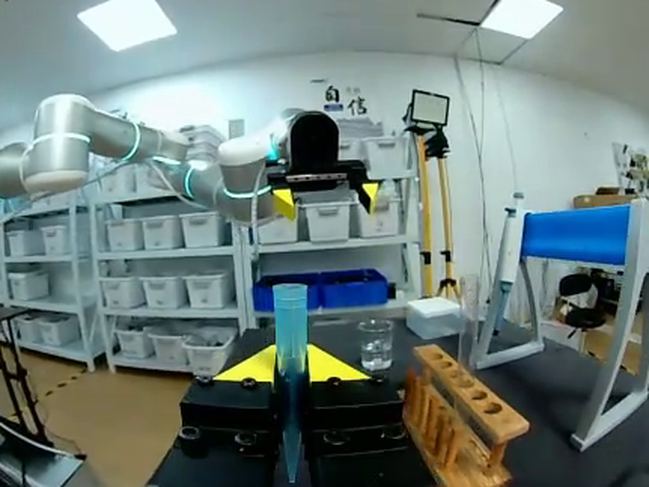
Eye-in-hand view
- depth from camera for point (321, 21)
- 2.04 m
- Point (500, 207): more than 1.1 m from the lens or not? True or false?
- True
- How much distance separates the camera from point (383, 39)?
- 2.33 m
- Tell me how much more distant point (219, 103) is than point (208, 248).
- 0.48 m
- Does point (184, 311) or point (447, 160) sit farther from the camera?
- Point (447, 160)
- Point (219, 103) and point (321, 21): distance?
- 1.12 m
